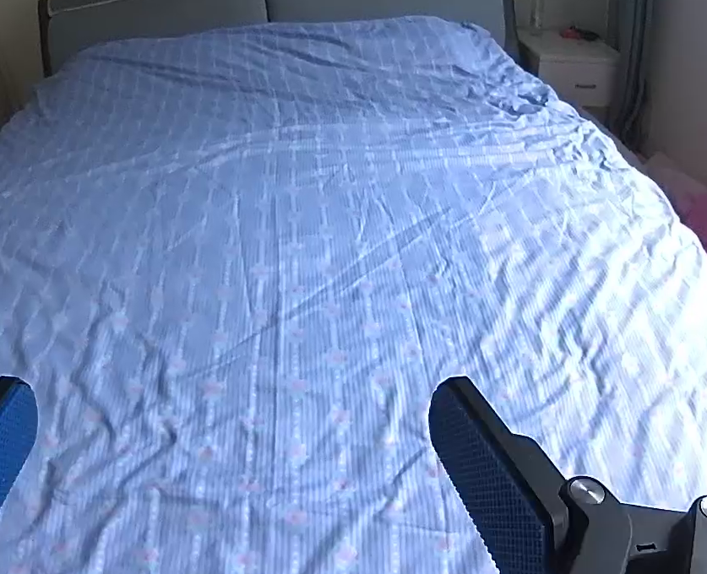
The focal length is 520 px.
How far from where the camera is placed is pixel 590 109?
81.31 inches

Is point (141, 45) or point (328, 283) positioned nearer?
point (328, 283)

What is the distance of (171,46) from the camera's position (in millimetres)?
1532

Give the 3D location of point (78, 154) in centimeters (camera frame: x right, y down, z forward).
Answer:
(-66.3, -31.9, 110.7)

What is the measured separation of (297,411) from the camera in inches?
24.25

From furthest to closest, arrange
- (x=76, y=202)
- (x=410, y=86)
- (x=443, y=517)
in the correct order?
(x=410, y=86) → (x=76, y=202) → (x=443, y=517)

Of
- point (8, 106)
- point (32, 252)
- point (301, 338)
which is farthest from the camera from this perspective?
point (8, 106)

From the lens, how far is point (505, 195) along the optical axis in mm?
953

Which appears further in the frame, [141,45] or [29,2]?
[29,2]

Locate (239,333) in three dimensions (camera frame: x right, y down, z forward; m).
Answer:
(-0.155, 0.064, 0.701)

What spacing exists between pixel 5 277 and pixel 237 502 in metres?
0.597

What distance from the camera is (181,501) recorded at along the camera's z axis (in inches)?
20.44

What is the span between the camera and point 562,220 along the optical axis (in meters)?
0.897

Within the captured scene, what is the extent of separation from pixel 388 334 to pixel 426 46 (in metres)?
1.143

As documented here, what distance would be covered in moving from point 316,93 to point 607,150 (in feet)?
2.533

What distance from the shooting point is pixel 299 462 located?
1.861 ft

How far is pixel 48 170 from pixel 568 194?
1.160m

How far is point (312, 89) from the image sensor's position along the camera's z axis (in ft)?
4.374

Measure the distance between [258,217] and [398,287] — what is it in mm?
290

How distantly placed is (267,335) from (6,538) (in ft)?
1.420

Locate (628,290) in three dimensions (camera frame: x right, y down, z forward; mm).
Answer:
(450, 18, 757)

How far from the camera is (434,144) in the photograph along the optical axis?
110.2 centimetres

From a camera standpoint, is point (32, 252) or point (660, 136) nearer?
point (32, 252)
